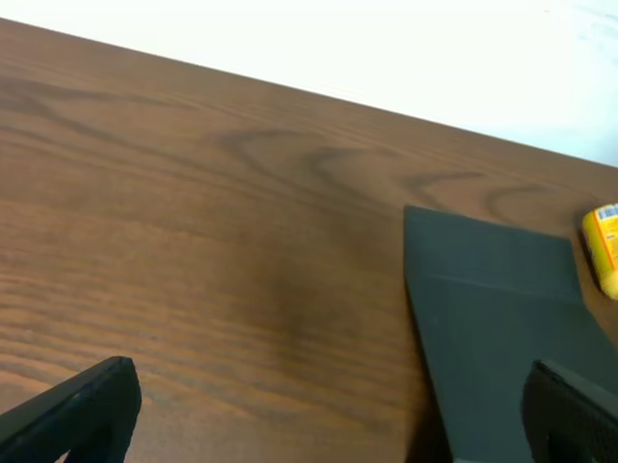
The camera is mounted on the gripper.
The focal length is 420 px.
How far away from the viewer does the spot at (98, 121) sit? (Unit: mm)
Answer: about 412 millimetres
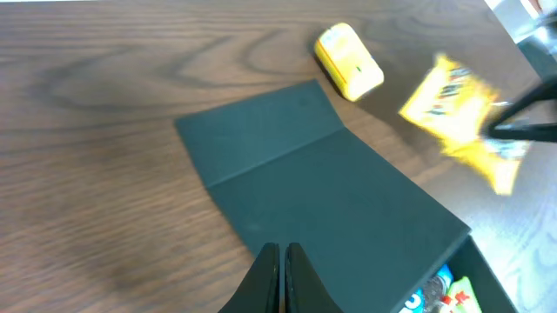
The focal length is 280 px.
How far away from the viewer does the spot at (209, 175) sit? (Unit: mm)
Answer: about 278 millimetres
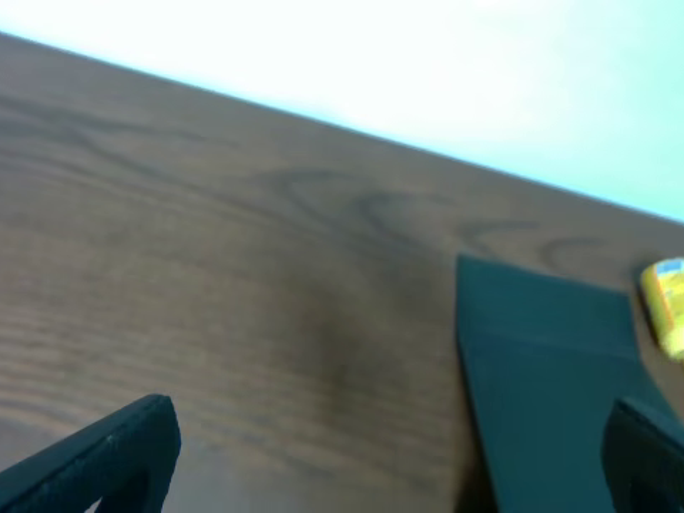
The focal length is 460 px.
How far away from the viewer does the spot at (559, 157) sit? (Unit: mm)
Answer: about 523 millimetres
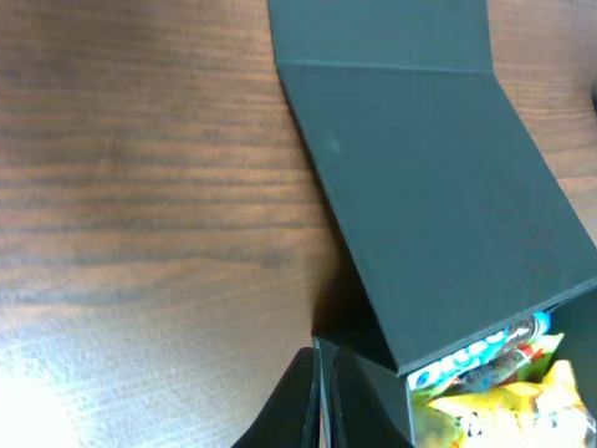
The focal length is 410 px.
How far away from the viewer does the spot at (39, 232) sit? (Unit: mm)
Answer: about 185 millimetres
